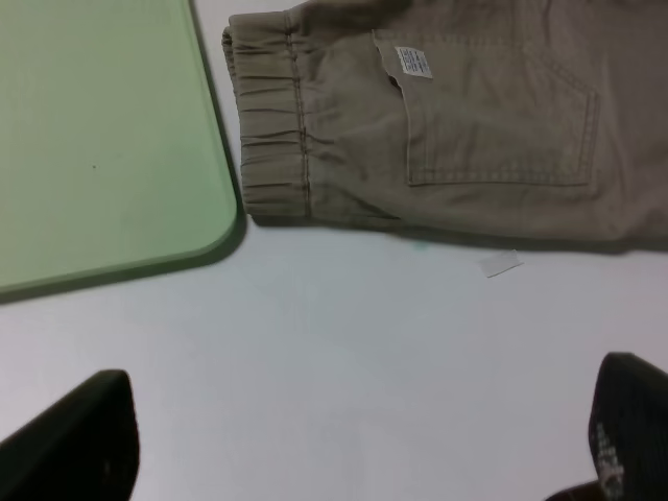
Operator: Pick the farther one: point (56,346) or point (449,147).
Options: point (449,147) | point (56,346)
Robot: point (449,147)
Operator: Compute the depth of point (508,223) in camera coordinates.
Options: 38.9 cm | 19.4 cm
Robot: 38.9 cm
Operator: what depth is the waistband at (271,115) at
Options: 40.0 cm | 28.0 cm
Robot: 40.0 cm
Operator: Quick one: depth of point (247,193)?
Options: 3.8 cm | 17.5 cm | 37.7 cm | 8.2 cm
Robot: 37.7 cm
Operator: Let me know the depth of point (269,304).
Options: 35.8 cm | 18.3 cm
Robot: 35.8 cm
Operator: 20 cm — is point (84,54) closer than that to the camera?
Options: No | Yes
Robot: No
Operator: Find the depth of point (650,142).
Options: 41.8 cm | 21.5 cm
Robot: 41.8 cm
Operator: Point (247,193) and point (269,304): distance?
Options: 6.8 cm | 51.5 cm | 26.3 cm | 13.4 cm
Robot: 6.8 cm
